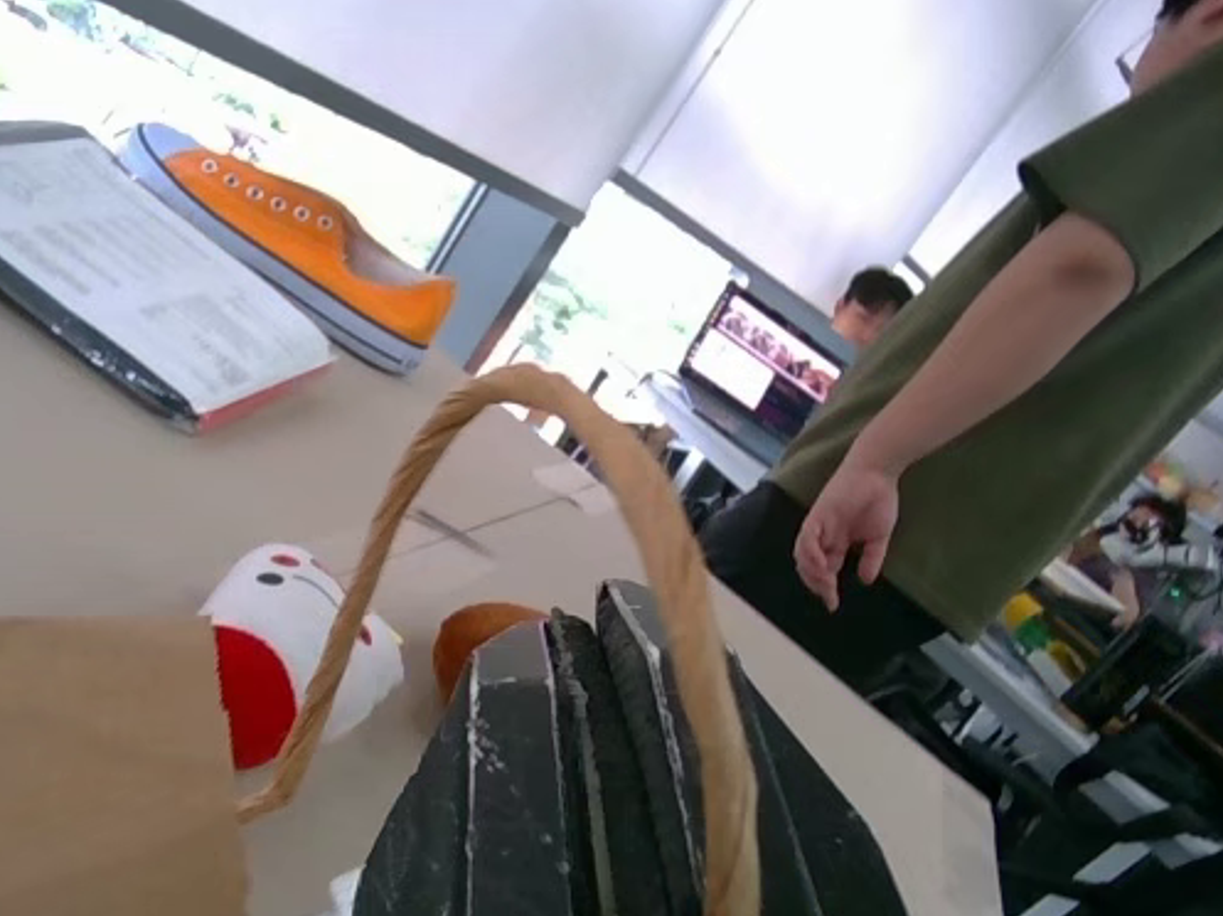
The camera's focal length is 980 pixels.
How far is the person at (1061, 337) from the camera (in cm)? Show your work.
True size ≈ 26.0 cm
Edge pixels: (962, 252), (1173, 433)
Size in pixels = √((1173 - 962)² + (433 - 252)²) = 278 px
Depth = focal length · true size / size in pixels = 980 · 26.0 / 278 = 91.7 cm
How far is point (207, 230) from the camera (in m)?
0.678
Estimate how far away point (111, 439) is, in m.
0.428
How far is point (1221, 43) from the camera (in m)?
0.828
